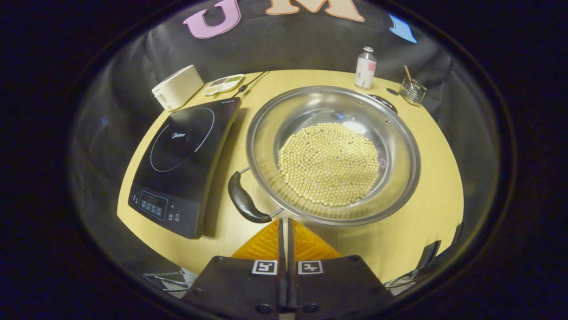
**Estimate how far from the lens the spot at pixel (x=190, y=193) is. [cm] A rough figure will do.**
19 centimetres

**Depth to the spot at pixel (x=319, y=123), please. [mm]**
285 millimetres

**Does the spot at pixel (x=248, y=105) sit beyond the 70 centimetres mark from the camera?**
no

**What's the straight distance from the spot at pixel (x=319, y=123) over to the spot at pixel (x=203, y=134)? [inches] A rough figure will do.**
10 inches

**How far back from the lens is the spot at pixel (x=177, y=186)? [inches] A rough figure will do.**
8 inches

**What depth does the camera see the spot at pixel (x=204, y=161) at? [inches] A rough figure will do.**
8 inches

